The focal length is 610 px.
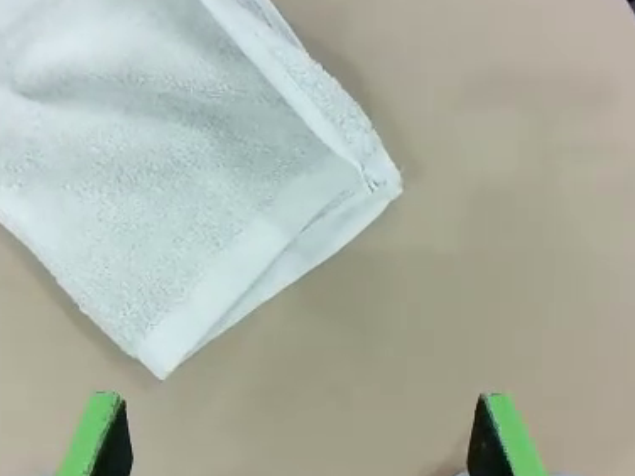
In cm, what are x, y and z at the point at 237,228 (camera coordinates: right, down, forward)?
(-3.8, -0.4, 28.5)

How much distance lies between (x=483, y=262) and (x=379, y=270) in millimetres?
56

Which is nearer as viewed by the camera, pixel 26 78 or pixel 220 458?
pixel 26 78

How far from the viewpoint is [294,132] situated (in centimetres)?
28.5

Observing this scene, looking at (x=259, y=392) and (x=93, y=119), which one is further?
(x=259, y=392)

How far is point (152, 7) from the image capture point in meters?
0.27

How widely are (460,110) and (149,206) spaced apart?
0.521 ft

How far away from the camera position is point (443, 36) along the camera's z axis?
291 millimetres

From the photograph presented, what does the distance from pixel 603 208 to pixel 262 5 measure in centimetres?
21.3

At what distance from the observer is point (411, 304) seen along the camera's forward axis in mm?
304

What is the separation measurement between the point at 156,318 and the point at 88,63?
0.411 ft

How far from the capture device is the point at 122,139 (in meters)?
0.27

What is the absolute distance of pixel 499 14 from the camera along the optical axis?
0.29 meters

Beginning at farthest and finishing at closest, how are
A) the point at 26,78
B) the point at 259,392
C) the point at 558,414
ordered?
the point at 558,414 → the point at 259,392 → the point at 26,78

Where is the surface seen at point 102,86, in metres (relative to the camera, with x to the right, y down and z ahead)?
(-0.100, -0.070, 0.267)

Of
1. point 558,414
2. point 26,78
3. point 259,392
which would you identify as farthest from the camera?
point 558,414

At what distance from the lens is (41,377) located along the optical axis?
0.910 ft

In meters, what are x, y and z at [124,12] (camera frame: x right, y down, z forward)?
(-0.091, -0.106, 0.265)

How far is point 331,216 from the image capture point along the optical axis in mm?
292

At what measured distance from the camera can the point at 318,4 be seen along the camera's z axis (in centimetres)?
28.0

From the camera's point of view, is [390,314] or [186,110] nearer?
[186,110]

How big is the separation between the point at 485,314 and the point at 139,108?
0.663 feet

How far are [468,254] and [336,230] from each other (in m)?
0.07
